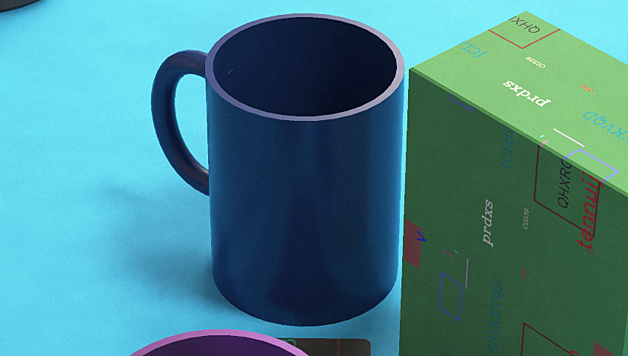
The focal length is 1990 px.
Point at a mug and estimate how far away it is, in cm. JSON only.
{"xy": [292, 173], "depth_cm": 74.5}
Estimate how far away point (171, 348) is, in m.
0.634
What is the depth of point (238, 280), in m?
0.788
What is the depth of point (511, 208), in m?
0.659
